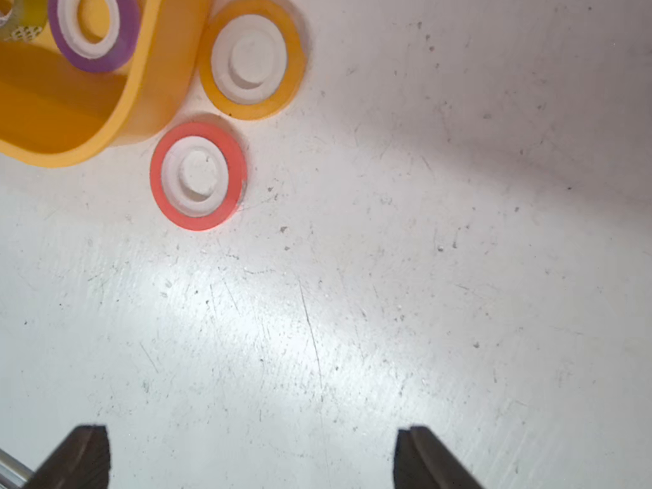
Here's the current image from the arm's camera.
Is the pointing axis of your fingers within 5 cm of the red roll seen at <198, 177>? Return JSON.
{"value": true}

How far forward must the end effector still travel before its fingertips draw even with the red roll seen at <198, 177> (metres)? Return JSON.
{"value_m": 0.151}

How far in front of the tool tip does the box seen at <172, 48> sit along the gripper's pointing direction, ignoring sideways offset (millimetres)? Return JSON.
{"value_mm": 135}

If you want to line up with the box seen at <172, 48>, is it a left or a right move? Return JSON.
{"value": "left"}

